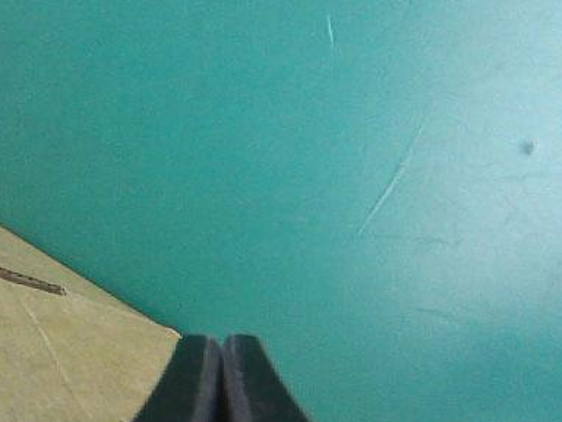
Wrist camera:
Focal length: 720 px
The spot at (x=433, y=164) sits 23 cm from the camera.
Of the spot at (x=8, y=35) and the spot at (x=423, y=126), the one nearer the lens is the spot at (x=423, y=126).
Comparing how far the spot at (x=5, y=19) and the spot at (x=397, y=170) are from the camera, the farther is the spot at (x=5, y=19).
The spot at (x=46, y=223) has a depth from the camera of 28 cm.
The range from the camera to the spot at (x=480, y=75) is 22 cm.
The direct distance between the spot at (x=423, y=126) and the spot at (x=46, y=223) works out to 15 cm.
